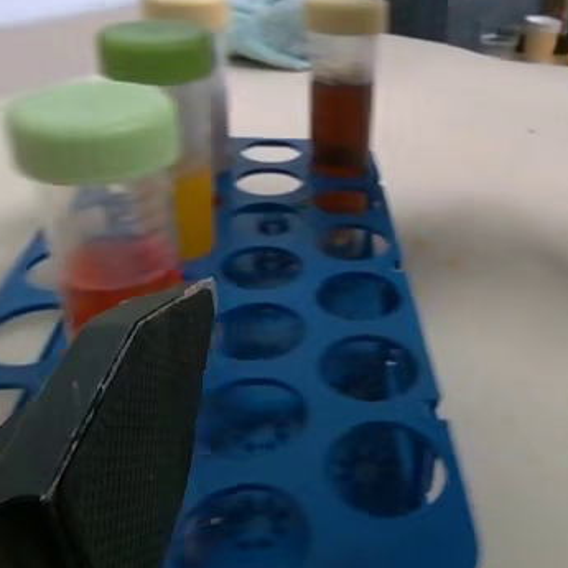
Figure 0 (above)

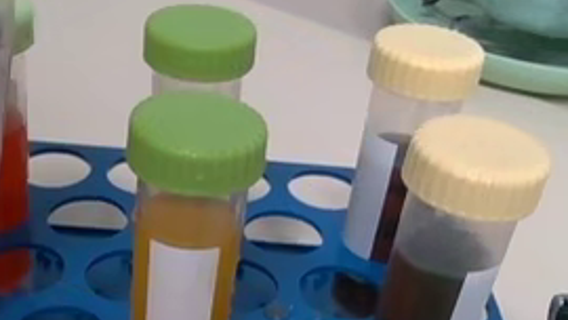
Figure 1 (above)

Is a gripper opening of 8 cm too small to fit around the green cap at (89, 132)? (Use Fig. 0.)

No

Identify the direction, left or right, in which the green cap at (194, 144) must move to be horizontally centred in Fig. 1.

Right

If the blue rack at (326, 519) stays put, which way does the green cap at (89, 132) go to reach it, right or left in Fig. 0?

Right

